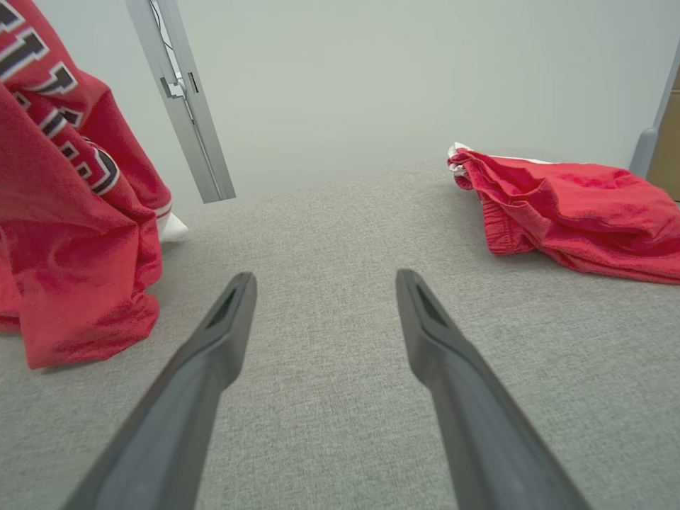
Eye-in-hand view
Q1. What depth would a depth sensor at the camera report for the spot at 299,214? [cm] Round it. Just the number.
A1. 38

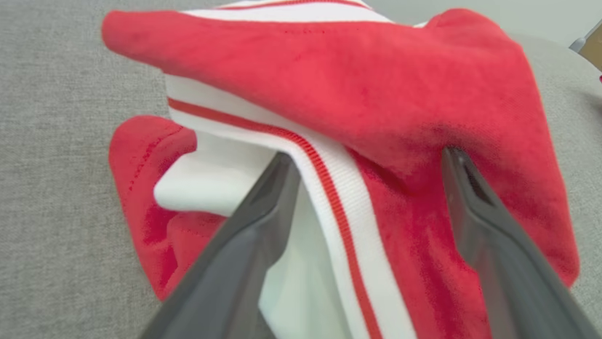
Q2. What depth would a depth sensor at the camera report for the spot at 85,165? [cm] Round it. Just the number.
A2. 17

